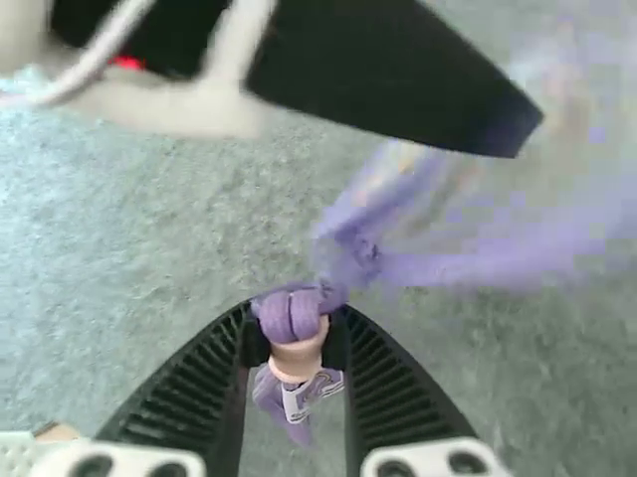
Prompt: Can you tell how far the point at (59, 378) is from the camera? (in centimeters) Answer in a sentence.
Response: Looking through the camera, the point at (59, 378) is about 30.6cm away.

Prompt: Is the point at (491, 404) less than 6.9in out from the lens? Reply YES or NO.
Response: NO.

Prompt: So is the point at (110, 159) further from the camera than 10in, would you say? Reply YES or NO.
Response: YES.

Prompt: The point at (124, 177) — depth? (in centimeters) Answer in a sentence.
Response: Looking through the camera, the point at (124, 177) is about 36.5cm away.

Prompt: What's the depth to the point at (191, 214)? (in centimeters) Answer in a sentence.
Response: The point at (191, 214) appears at a camera distance of 33.8cm.

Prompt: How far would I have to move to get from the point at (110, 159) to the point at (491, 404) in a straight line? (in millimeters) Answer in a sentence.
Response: Going straight from the point at (110, 159) to the point at (491, 404) covers 338mm.

